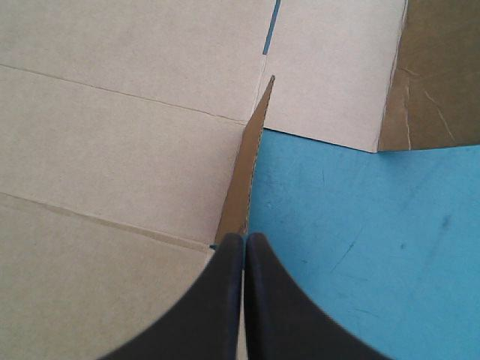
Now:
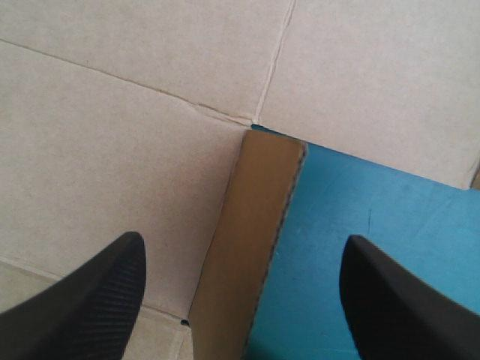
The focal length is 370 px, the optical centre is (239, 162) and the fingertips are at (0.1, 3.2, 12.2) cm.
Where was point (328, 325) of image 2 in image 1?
[307, 253]
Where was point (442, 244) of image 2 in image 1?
[369, 188]
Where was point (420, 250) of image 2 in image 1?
[357, 194]
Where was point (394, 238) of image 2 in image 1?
[340, 187]
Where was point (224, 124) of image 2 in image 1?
[232, 124]
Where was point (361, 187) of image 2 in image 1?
[315, 157]
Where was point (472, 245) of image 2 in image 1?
[387, 188]
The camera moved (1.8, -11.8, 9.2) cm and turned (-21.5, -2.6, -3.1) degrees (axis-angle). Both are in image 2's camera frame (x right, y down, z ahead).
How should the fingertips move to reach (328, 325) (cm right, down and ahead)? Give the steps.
Match in image 1: (307, 253)
Lens distortion: small
Corrected for the turn = (307, 253) rotated by (21.5, 2.6, 3.1) degrees = (322, 116)
Disparity in y = 116 − 325 = -209 px
Pixels from centre = 116 − 162 = -46 px
Depth = (focal length × move down − pixels from centre × move ahead) ÷ disparity = (370 × (-11.8) − (-46) × 9.2) ÷ (-209) = (-4366 − (-423.2)) ÷ (-209) = -3942.8 ÷ (-209) = 18.9 cm
Right of the camera = (x − centre x) × depth ÷ focal length = (328 − 239) × 18.9 ÷ 370 = 4.5 cm
Down from the camera = (y − centre y) × depth ÷ focal length = (325 − 162) × 18.9 ÷ 370 = 8.3 cm
From the fingertips = (right, down, depth) − fingertips = (4.5, 8.3, 18.9) − (0.1, 3.2, 12.2) = (4.4, 5.1, 6.7) cm
Is that point where the fingertips would close? no
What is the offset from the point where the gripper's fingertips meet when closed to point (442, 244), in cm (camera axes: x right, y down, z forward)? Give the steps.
Match in image 1: (369, 188)
Lens distortion: small
Corrected for the turn = (369, 188) rotated by (21.5, 2.6, 3.1) degrees = (397, 53)
Disparity in y = 53 − 244 = -191 px
Pixels from centre = 53 − 162 = -109 px
Depth = (focal length × move down − pixels from centre × move ahead) ÷ disparity = (370 × (-11.8) − (-109) × 9.2) ÷ (-191) = (-4366 − (-1002.8)) ÷ (-191) = -3363.2 ÷ (-191) = 17.6 cm
Right of the camera = (x − centre x) × depth ÷ focal length = (442 − 239) × 17.6 ÷ 370 = 9.7 cm
Down from the camera = (y − centre y) × depth ÷ focal length = (244 − 162) × 17.6 ÷ 370 = 3.9 cm
From the fingertips = (right, down, depth) − fingertips = (9.7, 3.9, 17.6) − (0.1, 3.2, 12.2) = (9.6, 0.7, 5.4) cm
Is that point where the fingertips would close? no
